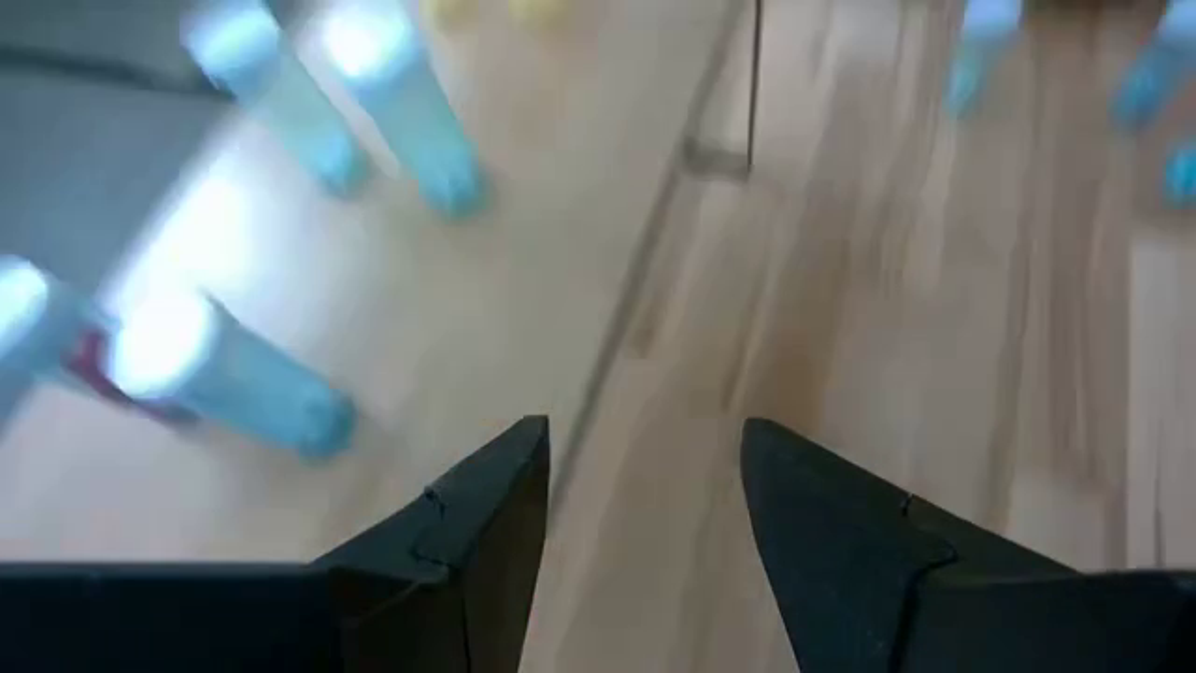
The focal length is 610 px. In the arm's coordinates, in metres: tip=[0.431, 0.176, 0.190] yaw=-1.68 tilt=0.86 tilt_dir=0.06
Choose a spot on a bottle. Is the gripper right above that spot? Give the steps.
Bottle: pixel (376, 47)
Where the gripper would land: (712, 581)
Offset right in the picture ~ -0.071 m
Offset up in the picture ~ 0.113 m
Picture right, in the arm's axes = (cos(yaw), sin(yaw)) = (cos(-1.68), sin(-1.68)) = (-0.109, -0.994)
Picture up, in the arm's axes = (-sin(yaw), cos(yaw)) = (0.994, -0.109)
Move = offset right * picture right + offset up * picture up = -0.071 * (-0.109, -0.994) + 0.113 * (0.994, -0.109) = (0.120, 0.058) m
Target = tip + move = (0.431, 0.176) + (0.120, 0.058) = (0.551, 0.234) m
Distance to move = sqrt(0.120**2 + 0.058**2) = 0.133 m
Lined up (within 0.02 m)? 0.133 >= 0.02, so no
